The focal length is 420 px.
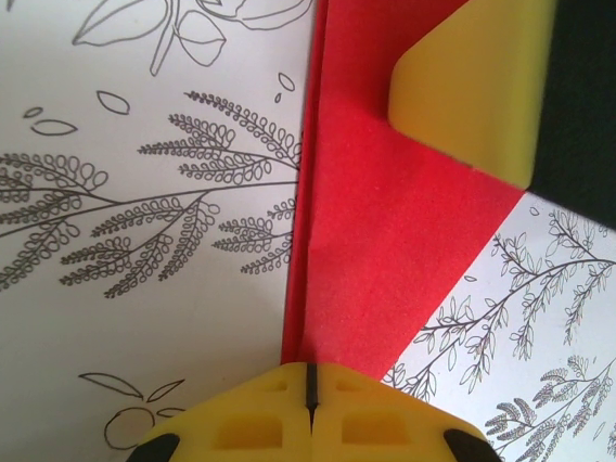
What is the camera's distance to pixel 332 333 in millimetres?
97

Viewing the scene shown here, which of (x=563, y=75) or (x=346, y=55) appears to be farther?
(x=346, y=55)

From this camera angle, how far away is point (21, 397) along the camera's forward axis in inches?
2.65

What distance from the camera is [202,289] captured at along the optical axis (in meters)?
0.08

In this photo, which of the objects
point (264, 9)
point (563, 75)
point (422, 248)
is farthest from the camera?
point (422, 248)

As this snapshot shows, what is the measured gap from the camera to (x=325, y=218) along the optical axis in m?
0.09

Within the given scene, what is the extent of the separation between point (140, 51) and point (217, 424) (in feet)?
0.21

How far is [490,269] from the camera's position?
0.13 metres

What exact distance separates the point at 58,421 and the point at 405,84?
0.296ft

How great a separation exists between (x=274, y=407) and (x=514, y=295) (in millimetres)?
100

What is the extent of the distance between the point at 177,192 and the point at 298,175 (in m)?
0.03

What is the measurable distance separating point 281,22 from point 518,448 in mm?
155

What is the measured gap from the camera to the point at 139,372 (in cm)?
7.7

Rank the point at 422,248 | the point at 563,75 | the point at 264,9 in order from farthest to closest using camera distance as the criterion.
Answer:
the point at 422,248 > the point at 264,9 > the point at 563,75

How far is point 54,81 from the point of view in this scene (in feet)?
0.22

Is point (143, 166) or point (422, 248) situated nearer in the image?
point (143, 166)

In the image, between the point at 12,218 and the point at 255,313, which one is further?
the point at 255,313

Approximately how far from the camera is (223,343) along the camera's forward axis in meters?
0.09

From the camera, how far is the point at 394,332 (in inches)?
4.28

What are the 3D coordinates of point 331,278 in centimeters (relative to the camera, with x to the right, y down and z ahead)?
(0.5, 1.1, 9.6)

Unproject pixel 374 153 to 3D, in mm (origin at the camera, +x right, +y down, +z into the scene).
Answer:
(15, -18, 98)

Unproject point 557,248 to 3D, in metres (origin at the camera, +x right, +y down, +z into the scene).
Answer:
(0.090, 0.006, 0.151)

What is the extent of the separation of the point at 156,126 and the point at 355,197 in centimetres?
4.5
